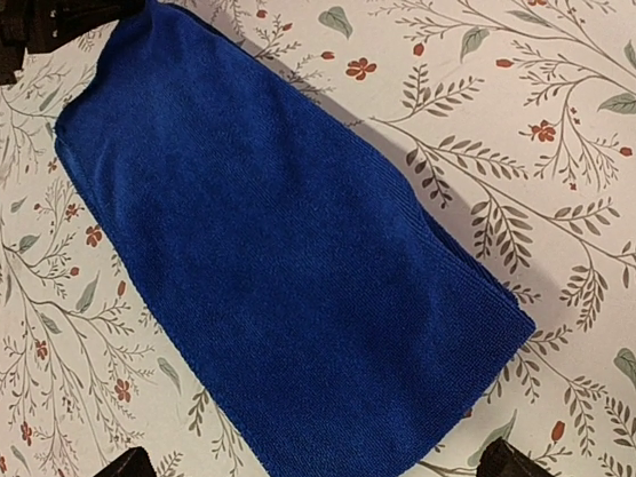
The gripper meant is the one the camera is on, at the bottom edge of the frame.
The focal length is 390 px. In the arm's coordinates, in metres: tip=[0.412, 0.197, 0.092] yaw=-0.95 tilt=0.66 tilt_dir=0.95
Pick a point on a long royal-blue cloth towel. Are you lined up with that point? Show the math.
Long royal-blue cloth towel: at (341, 328)
Spot straight below the gripper: (357, 417)
Error right in the image ≈ -0.007 m
Error up in the image ≈ 0.040 m
Image right, in the arm's axes = (cos(yaw), sin(yaw)) = (cos(-0.95), sin(-0.95)) = (0.582, -0.813)
Image up, in the arm's axes = (-sin(yaw), cos(yaw)) = (0.813, 0.582)
Move = error right × image right + error up × image up = -0.007 × (0.582, -0.813) + 0.040 × (0.813, 0.582) = (0.028, 0.029) m
Target = tip + move = (0.412, 0.197) + (0.028, 0.029) = (0.440, 0.226) m
Length of the move = √(0.028² + 0.029²) = 0.040 m
Lined up (within 0.02 m)? 0.040 ≥ 0.02, so no
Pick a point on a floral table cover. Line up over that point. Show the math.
Floral table cover: at (524, 113)
Spot straight below the gripper: (357, 417)
Error right in the image ≈ 0.098 m
Error up in the image ≈ 0.145 m
Image right, in the arm's axes = (cos(yaw), sin(yaw)) = (cos(-0.95), sin(-0.95)) = (0.582, -0.813)
Image up, in the arm's axes = (-sin(yaw), cos(yaw)) = (0.813, 0.582)
Move = error right × image right + error up × image up = 0.098 × (0.582, -0.813) + 0.145 × (0.813, 0.582) = (0.175, 0.005) m
Target = tip + move = (0.412, 0.197) + (0.175, 0.005) = (0.587, 0.202) m
Length of the move = √(0.175² + 0.005²) = 0.175 m
Already lined up (within 0.02 m)? 0.175 ≥ 0.02, so no
